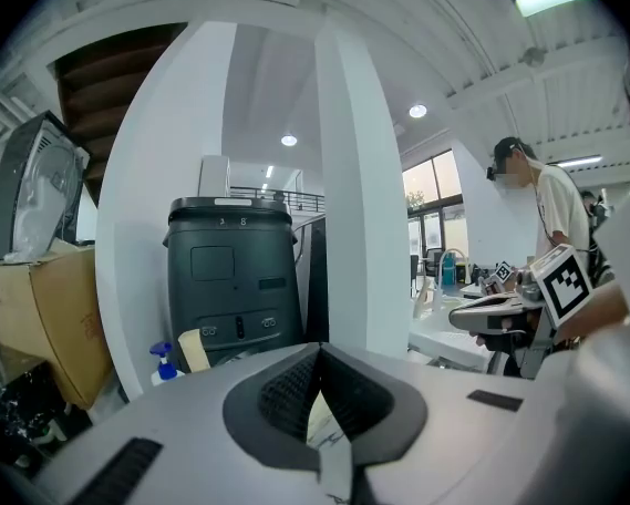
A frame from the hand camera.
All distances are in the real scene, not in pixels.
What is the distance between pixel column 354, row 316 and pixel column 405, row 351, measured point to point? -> 27.5 cm.
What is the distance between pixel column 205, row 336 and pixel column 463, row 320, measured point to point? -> 74.5 cm.
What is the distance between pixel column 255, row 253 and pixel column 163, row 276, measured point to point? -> 59.8 cm.
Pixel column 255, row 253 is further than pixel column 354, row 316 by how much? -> 13.9 cm.
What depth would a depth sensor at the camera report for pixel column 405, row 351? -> 52.4 cm.
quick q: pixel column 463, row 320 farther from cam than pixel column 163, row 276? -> No.
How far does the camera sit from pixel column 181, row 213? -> 51.2 cm.
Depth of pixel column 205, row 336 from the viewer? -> 52.3 cm.
